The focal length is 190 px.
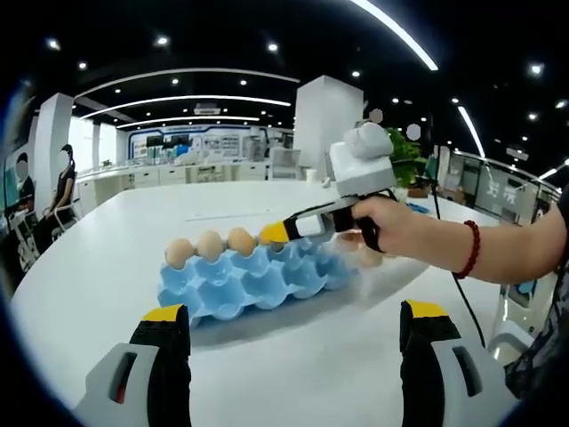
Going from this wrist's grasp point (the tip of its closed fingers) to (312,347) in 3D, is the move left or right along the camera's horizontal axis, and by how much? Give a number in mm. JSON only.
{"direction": "right", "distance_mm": 24}

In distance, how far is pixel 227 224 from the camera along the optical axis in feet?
1.439

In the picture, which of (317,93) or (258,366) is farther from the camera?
(317,93)

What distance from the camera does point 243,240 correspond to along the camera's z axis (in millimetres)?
264

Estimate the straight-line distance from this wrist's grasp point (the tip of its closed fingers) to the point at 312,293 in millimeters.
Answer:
84

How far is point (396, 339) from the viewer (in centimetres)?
15.2

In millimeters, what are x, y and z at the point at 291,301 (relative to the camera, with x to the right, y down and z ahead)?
(0, 103, 218)

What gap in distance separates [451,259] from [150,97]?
5.951 meters

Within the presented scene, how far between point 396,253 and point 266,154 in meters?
3.709

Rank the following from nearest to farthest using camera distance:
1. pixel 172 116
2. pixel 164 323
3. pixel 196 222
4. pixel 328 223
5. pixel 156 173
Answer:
pixel 164 323, pixel 328 223, pixel 196 222, pixel 156 173, pixel 172 116

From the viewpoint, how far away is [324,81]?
2862mm

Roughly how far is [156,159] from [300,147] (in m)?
4.163

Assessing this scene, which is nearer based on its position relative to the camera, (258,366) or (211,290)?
(258,366)

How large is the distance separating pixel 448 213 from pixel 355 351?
101.8 centimetres

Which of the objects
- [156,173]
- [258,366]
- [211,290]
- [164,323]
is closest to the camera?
[164,323]

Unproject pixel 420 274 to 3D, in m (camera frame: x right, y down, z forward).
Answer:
(0.233, 0.102, 0.272)

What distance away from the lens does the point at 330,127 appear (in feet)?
10.499

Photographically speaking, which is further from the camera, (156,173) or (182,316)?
(156,173)

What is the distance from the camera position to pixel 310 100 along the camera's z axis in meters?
3.301

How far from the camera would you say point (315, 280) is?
0.732ft

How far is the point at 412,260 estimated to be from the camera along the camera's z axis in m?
0.316

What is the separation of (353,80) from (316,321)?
4.347 meters

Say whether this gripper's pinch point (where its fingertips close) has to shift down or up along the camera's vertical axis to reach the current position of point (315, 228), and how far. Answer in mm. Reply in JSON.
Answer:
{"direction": "up", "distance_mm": 39}

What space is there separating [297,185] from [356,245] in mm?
823

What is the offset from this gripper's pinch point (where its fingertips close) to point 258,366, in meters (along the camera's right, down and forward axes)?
(-0.026, 0.081, 0.003)

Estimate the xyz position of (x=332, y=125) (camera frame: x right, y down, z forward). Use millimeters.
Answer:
(792, -1740, 3211)

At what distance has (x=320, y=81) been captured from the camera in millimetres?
2939
